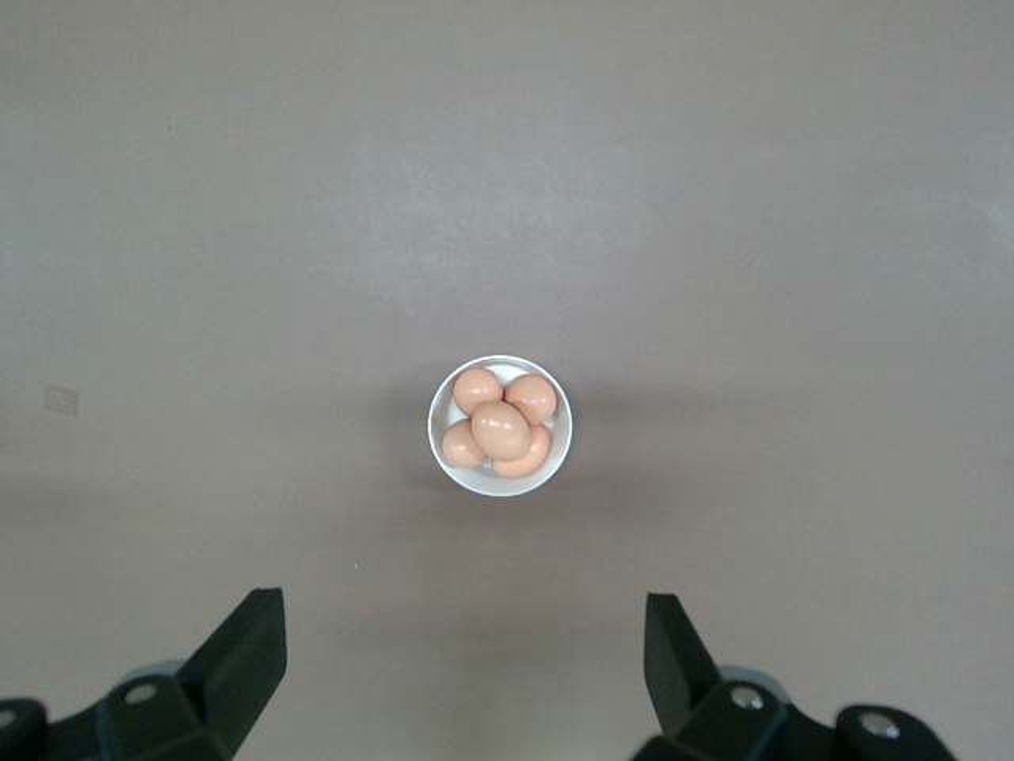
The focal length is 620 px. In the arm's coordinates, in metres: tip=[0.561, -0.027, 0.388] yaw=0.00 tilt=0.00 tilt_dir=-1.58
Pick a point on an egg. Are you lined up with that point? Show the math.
Egg: pixel (501, 432)
Spot straight below the gripper: (493, 410)
Gap right in the picture ≈ 0.006 m
Gap up in the picture ≈ -0.016 m
Picture right, in the arm's axes = (cos(yaw), sin(yaw)) = (cos(0.00), sin(0.00)) = (1.000, 0.000)
Picture up, in the arm's axes = (-sin(yaw), cos(yaw)) = (0.000, 1.000)
Move = gap right * picture right + gap up * picture up = 0.006 * (1.000, 0.000) + (-0.016) * (0.000, 1.000) = (0.006, -0.016) m
Goal = tip + move = (0.561, -0.027) + (0.006, -0.016) = (0.567, -0.043) m
Length of the move = sqrt(0.006^2 + (-0.016)^2) = 0.017 m
Lined up (within 0.02 m)? 0.017 < 0.02, so yes
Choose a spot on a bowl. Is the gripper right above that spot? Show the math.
Bowl: pixel (480, 479)
Spot straight below the gripper: (493, 410)
Gap right in the picture ≈ -0.012 m
Gap up in the picture ≈ -0.061 m
Picture right, in the arm's axes = (cos(yaw), sin(yaw)) = (cos(0.00), sin(0.00)) = (1.000, 0.000)
Picture up, in the arm's axes = (-sin(yaw), cos(yaw)) = (0.000, 1.000)
Move = gap right * picture right + gap up * picture up = -0.012 * (1.000, 0.000) + (-0.061) * (0.000, 1.000) = (-0.012, -0.061) m
Goal = tip + move = (0.561, -0.027) + (-0.012, -0.061) = (0.549, -0.088) m
Length of the move = sqrt((-0.012)^2 + (-0.061)^2) = 0.062 m
Lined up (within 0.02 m)? 0.062 >= 0.02, so no
